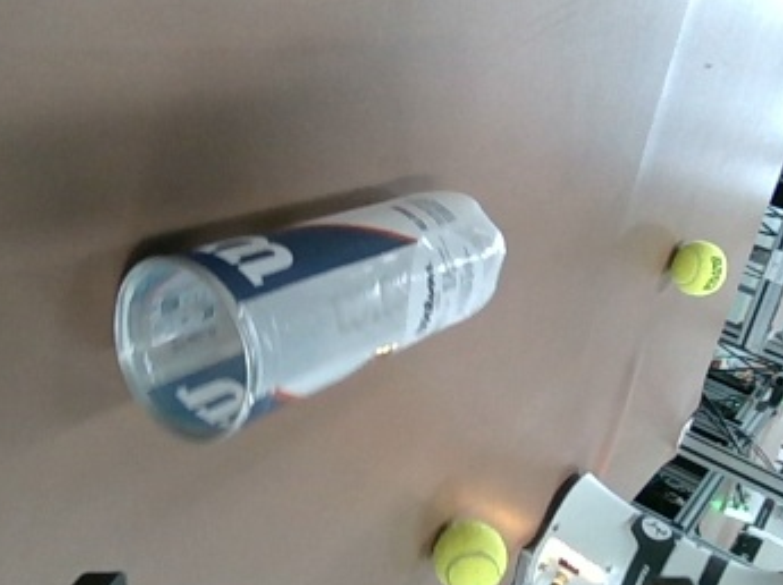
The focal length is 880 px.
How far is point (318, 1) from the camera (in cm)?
38.9
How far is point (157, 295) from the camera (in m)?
0.350
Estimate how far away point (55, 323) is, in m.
0.334
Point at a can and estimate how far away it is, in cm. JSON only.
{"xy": [312, 309], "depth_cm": 36.3}
